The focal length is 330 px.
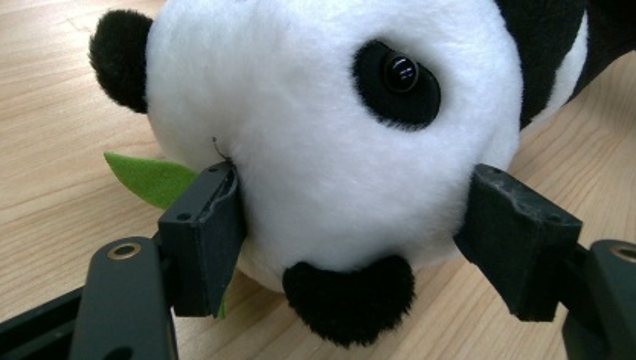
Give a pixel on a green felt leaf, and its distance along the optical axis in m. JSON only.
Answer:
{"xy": [148, 179], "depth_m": 0.112}

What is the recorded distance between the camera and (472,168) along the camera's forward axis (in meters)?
0.079

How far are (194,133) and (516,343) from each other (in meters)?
0.159

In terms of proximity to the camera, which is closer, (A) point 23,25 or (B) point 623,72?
(A) point 23,25

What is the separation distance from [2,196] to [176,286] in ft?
0.399

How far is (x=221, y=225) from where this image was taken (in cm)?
7.4

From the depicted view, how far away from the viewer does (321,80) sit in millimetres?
68

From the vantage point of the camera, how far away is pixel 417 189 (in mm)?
75

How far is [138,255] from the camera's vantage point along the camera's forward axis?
6.4 cm

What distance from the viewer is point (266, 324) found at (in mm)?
128

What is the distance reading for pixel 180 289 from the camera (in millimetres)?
69

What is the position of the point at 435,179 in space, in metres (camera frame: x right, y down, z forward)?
(0.027, 0.000, 0.076)

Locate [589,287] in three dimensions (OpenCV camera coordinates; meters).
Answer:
(0.047, 0.019, 0.058)

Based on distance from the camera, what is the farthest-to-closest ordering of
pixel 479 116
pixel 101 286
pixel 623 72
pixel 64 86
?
pixel 623 72 > pixel 64 86 > pixel 479 116 > pixel 101 286

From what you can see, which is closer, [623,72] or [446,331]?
[446,331]

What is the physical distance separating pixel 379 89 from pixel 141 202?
0.121 m

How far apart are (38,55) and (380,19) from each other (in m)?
0.205

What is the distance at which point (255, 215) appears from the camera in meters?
0.084
